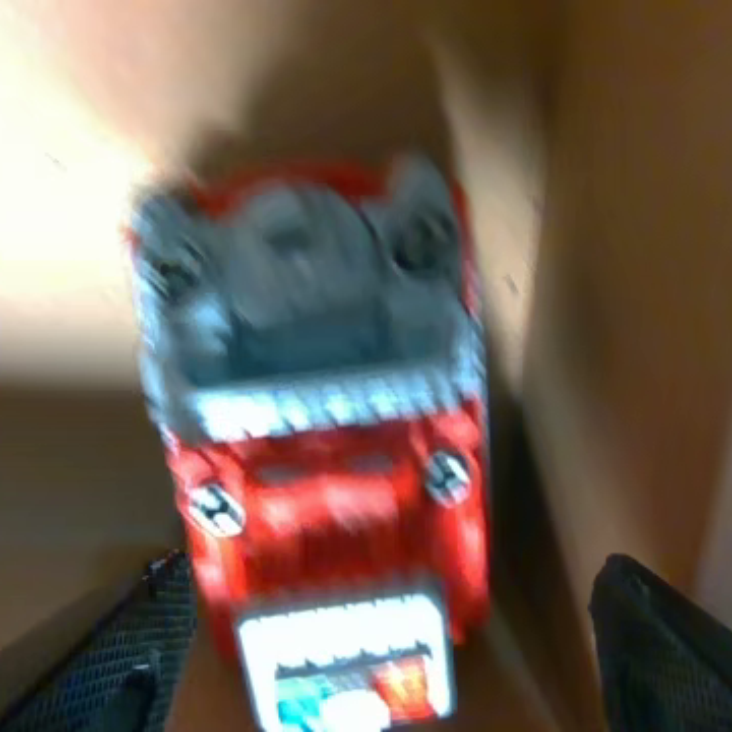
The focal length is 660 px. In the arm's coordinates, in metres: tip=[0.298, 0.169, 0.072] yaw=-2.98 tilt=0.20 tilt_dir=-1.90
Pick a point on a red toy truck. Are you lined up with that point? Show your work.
Red toy truck: at (322, 489)
Spot straight below the gripper: (374, 534)
Offset right in the picture ~ -0.009 m
Offset up in the picture ~ 0.010 m
Picture right, in the arm's axes = (cos(yaw), sin(yaw)) = (cos(-2.98), sin(-2.98)) = (-0.987, -0.161)
Picture up, in the arm's axes = (-sin(yaw), cos(yaw)) = (0.161, -0.987)
Move = offset right * picture right + offset up * picture up = -0.009 * (-0.987, -0.161) + 0.010 * (0.161, -0.987) = (0.010, -0.008) m
New position = tip + move = (0.298, 0.169) + (0.010, -0.008) = (0.308, 0.161) m
Length of the move = sqrt(0.010**2 + (-0.008)**2) = 0.013 m
Lined up (within 0.02 m)? 0.013 < 0.02, so yes
